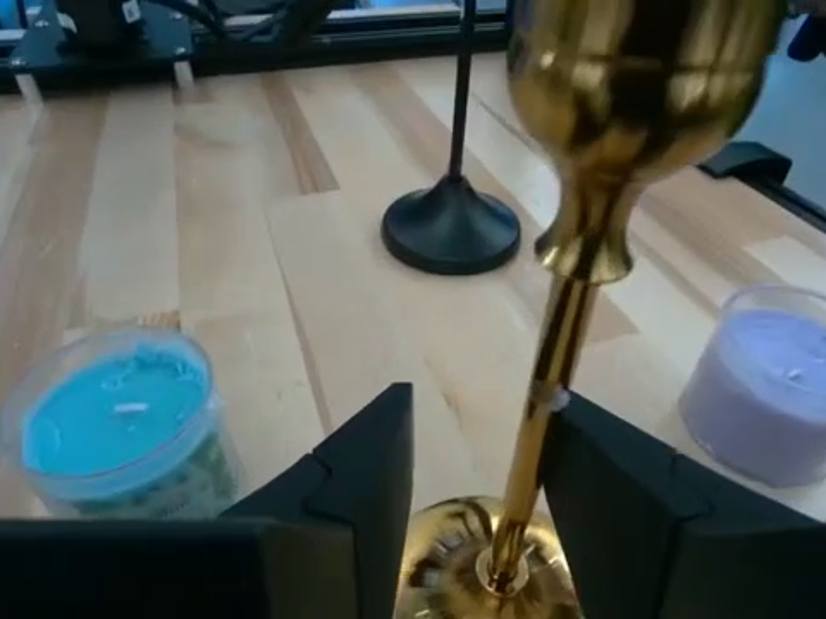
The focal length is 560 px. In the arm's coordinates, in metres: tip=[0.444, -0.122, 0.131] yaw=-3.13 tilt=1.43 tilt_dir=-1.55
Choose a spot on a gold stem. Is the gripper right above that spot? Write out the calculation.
Gold stem: pixel (548, 404)
Where the gripper would land: (483, 586)
Gap right in the image ≈ 0.010 m
Gap up in the image ≈ -0.018 m, after correcting for the viewing angle (in raw pixels, the point is above the landing spot)
Image right, in the arm's axes = (cos(yaw), sin(yaw)) = (cos(-3.13), sin(-3.13)) = (-1.000, -0.012)
Image up, in the arm's axes = (-sin(yaw), cos(yaw)) = (0.012, -1.000)
Move = gap right × image right + gap up × image up = 0.010 × (-1.000, -0.012) + (-0.018) × (0.012, -1.000) = (-0.010, 0.018) m
Goal = tip + move = (0.444, -0.122) + (-0.010, 0.018) = (0.434, -0.104) m
Length of the move = √((-0.010)² + 0.018²) = 0.021 m
Lined up (within 0.02 m)? 0.021 ≥ 0.02, so no
